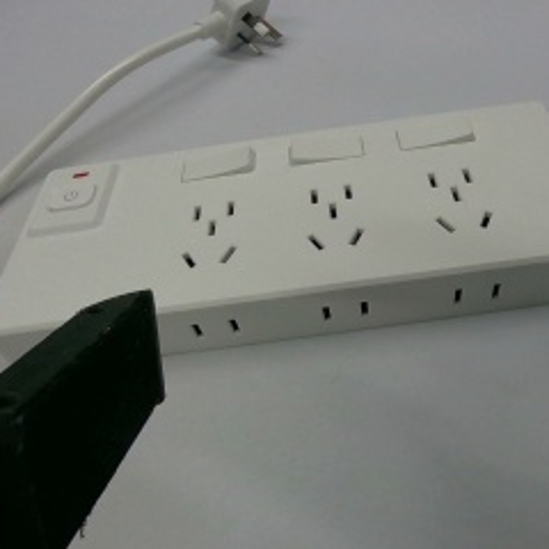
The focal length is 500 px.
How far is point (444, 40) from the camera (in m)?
0.295
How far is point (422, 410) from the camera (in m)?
0.153
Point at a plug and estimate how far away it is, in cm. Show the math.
Position in the image: (243, 28)
Endpoints: (213, 27), (275, 27)
Apparent size = 275 - 213 = 62 px
True size ~ 3.7 cm
Depth = focal length * true size / apparent size = 500 * 3.7 / 62 = 29.8 cm
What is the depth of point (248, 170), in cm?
19.5
